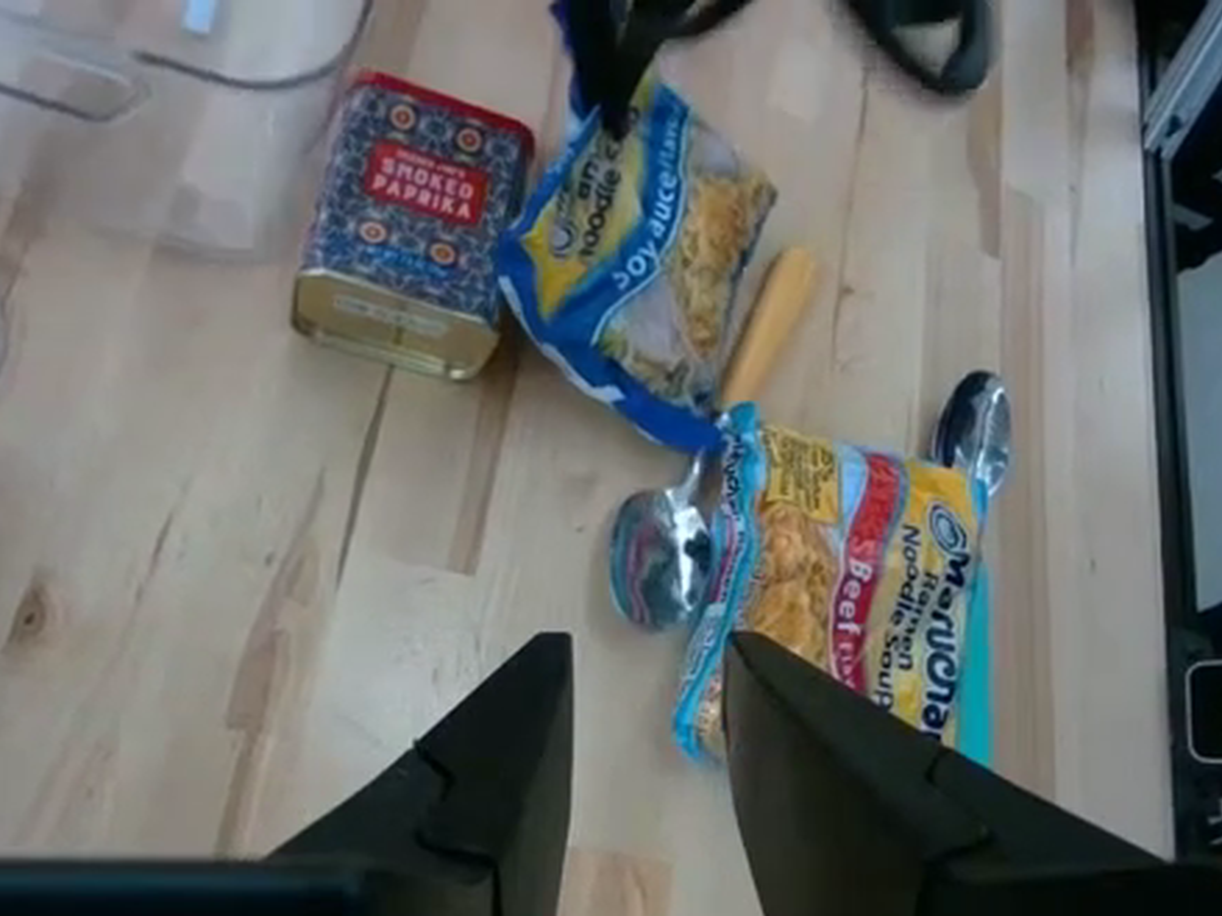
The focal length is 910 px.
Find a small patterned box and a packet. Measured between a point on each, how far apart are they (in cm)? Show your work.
Small patterned box: at (427, 176), depth ≈ 29.2 cm
Packet: at (847, 524), depth ≈ 31.5 cm
Gap in the image plane ≈ 18.3 cm
Depth gap = 31.5 − 29.2 = 2.3 cm
Straight-line distance = √(gap in the image plane² + depth gap²) = √(18.3² + 2.3²) = 18.4 cm
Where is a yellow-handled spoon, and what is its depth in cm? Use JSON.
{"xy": [661, 544], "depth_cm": 31.2}
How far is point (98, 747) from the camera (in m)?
0.259
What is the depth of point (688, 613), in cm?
32.0
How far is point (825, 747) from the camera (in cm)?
7.4
